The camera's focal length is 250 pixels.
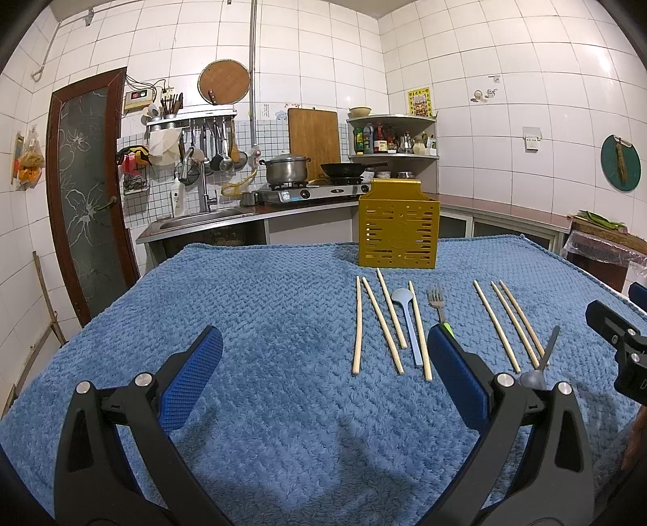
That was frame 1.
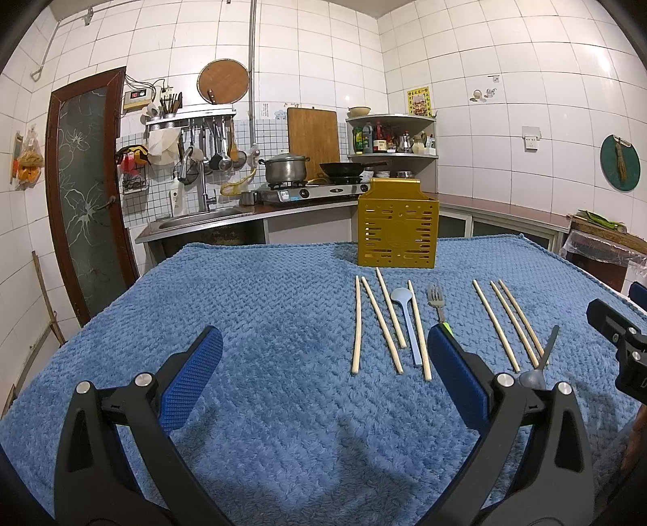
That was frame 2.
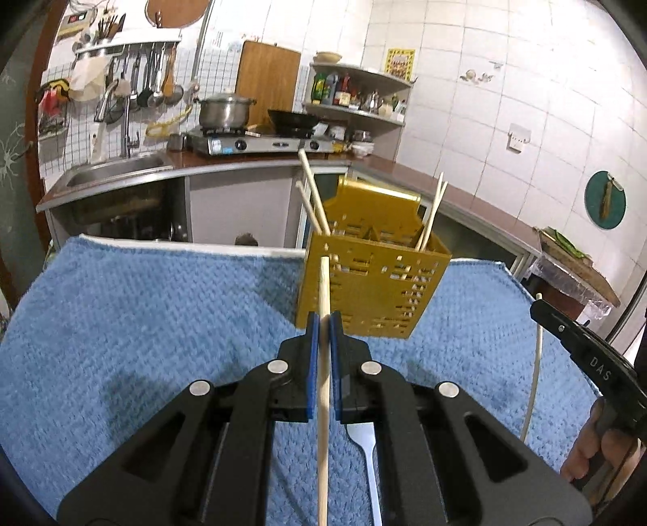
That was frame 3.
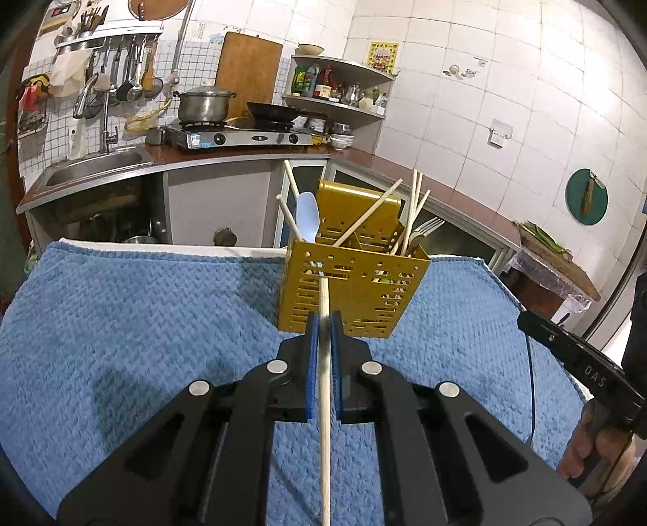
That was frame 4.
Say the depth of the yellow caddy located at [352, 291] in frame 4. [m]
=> 0.267
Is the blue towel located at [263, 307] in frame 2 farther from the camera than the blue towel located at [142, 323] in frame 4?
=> yes
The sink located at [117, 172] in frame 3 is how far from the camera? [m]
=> 0.679
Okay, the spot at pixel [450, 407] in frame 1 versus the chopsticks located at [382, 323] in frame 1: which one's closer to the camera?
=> spot at pixel [450, 407] in frame 1
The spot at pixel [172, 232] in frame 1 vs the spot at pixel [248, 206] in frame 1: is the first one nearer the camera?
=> yes
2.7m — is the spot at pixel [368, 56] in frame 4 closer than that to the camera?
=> yes
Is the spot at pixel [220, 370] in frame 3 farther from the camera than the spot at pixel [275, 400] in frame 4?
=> yes
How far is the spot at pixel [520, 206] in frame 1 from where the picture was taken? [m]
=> 1.298
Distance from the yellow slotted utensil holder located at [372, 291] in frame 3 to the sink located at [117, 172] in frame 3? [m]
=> 1.013
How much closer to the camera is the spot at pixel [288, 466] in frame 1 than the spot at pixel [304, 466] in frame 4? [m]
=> 0.035
